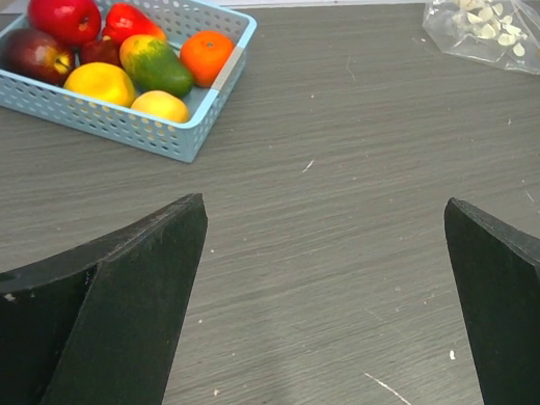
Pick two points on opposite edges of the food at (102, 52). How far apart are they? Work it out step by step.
Physical size ≈ 5.1 cm
Opposite edges: (79, 51), (118, 53)
Size in the image = √((118 − 79)² + (53 − 51)²) = 39 px
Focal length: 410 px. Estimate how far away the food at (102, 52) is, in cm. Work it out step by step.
Depth = focal length × physical size ÷ size in the image = 410 × 5.1 ÷ 39 = 53.6 cm
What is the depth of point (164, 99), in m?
0.469
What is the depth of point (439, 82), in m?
0.666
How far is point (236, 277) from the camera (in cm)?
42.7
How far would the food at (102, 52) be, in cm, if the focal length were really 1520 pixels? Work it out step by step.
Depth = focal length × physical size ÷ size in the image = 1520 × 5.1 ÷ 39 = 198.8 cm
